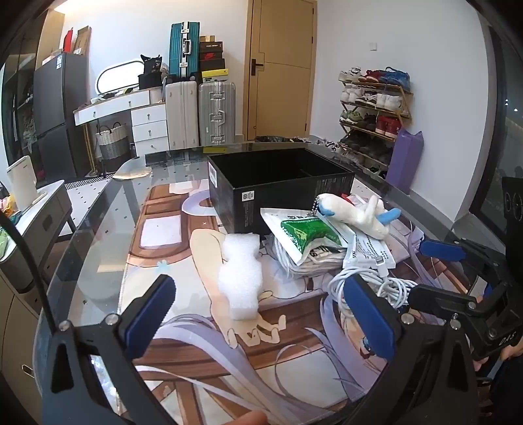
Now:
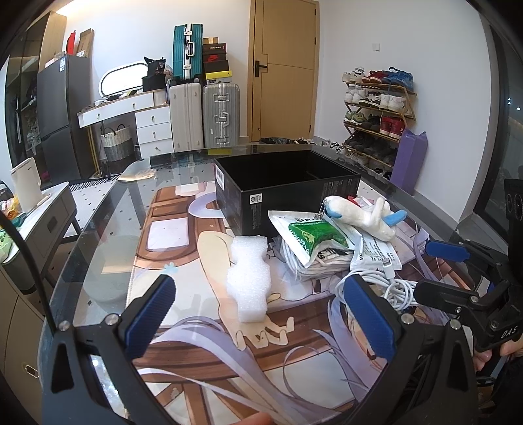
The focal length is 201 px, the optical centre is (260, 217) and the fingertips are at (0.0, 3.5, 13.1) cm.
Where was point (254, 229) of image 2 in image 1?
[246, 227]
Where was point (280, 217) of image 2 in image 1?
[272, 214]
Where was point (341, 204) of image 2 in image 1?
[333, 202]
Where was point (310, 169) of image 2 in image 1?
[304, 167]
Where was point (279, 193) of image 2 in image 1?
[271, 190]
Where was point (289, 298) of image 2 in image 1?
[281, 296]
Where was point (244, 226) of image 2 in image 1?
[236, 223]
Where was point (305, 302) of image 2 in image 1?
[297, 300]
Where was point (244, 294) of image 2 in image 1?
[236, 291]
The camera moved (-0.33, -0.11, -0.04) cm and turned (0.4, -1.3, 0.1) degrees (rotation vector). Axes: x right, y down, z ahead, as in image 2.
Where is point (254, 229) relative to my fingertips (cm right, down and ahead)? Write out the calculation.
In image 1: (246, 227)
Lens distortion: small
Without the rotation = (246, 227) rotated by (-0.4, 1.3, -0.1) degrees = (251, 228)
Shift in x = 251 - 254 = -3 px, too small to triangulate
Estimated depth: about 21.6 cm
Right of the camera = (x - centre x) * depth / focal length = (254 - 260) * 21.6 / 201 = -0.6 cm
Down from the camera = (y - centre y) * depth / focal length = (229 - 217) * 21.6 / 201 = 1.3 cm
From the fingertips = (right, down, depth) - fingertips = (-0.6, 1.3, 21.6) - (0.0, 3.5, 13.1) = (-0.6, -2.2, 8.5) cm
Between the fingers? no
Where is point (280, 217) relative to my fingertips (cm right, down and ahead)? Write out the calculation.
In image 1: (272, 214)
Lens distortion: small
Without the rotation = (272, 214) rotated by (-0.4, 1.3, -0.1) degrees = (277, 215)
Shift in x = 277 - 280 = -3 px, too small to triangulate
Estimated depth: about 20.4 cm
Right of the camera = (x - centre x) * depth / focal length = (280 - 260) * 20.4 / 201 = 2.0 cm
Down from the camera = (y - centre y) * depth / focal length = (217 - 217) * 20.4 / 201 = 0.0 cm
From the fingertips = (right, down, depth) - fingertips = (2.0, 0.0, 20.4) - (0.0, 3.5, 13.1) = (2.0, -3.5, 7.3) cm
Between the fingers? no
